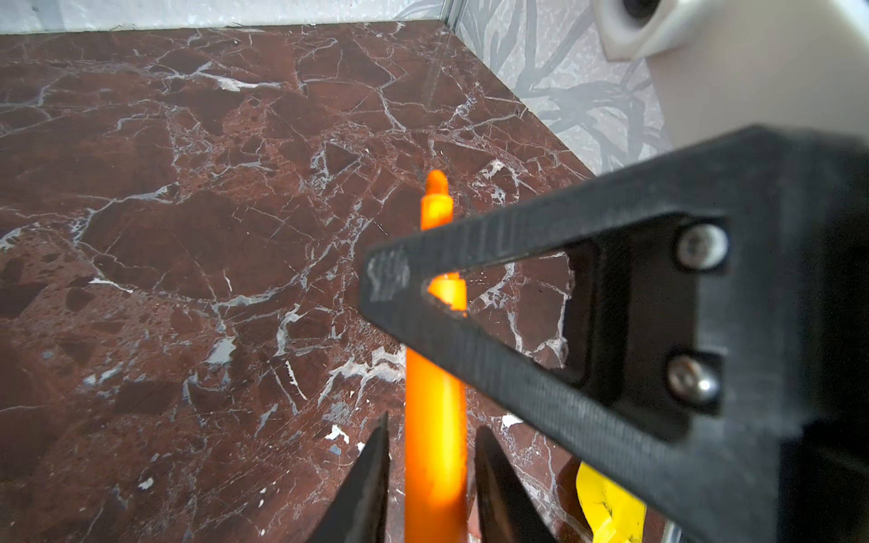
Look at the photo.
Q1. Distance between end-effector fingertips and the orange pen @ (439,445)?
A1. about 0.8 in

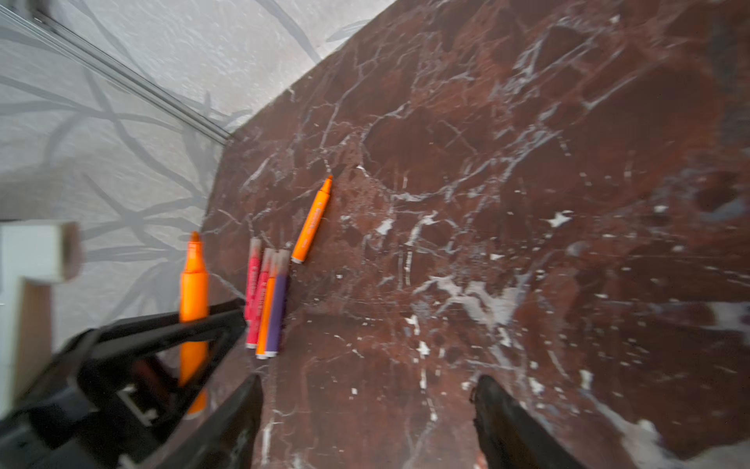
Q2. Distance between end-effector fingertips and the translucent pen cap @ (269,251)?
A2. about 13.5 in

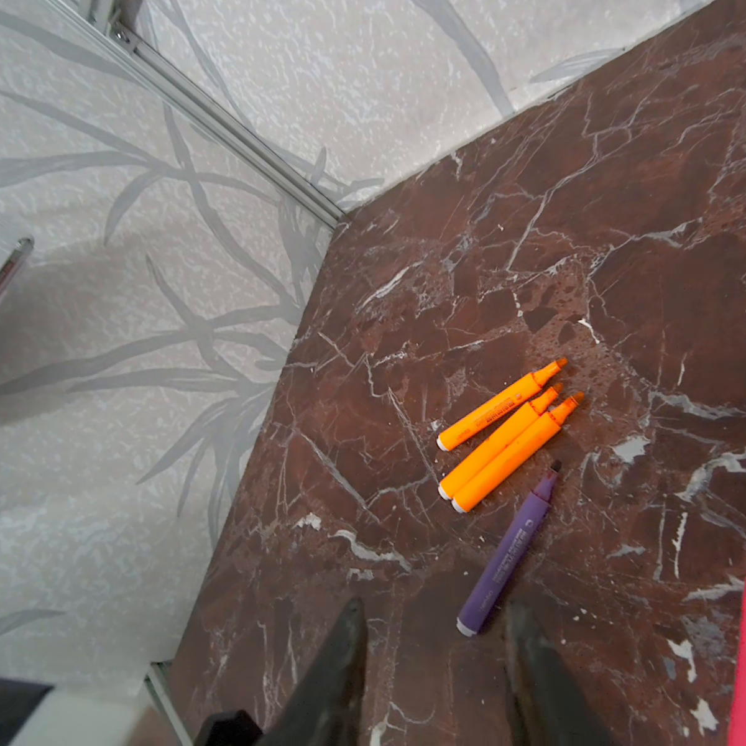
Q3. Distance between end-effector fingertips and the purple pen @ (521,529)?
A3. about 7.7 in

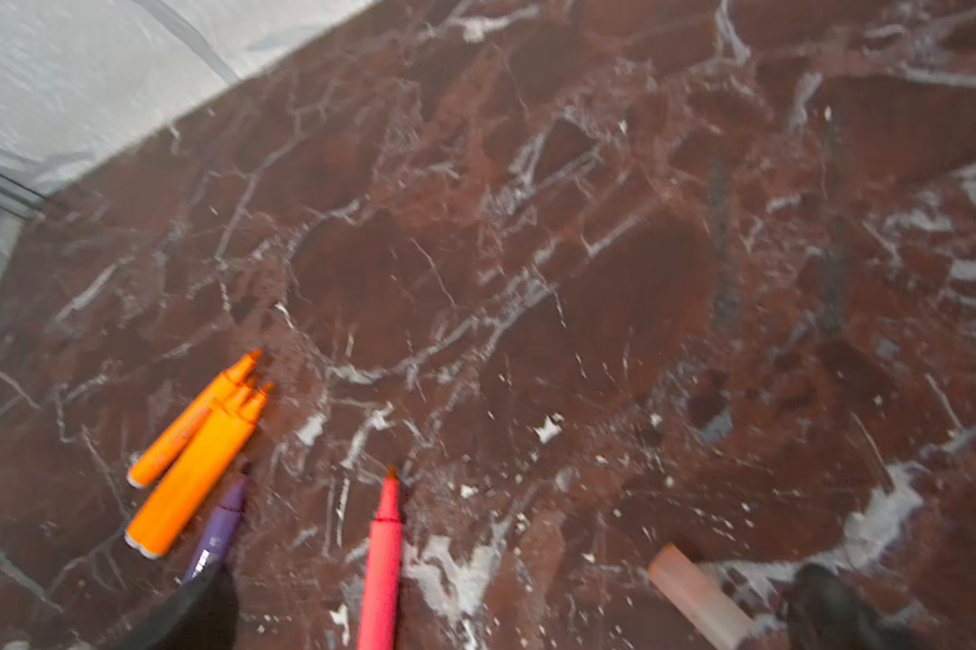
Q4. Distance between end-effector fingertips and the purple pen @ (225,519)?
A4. about 11.6 in

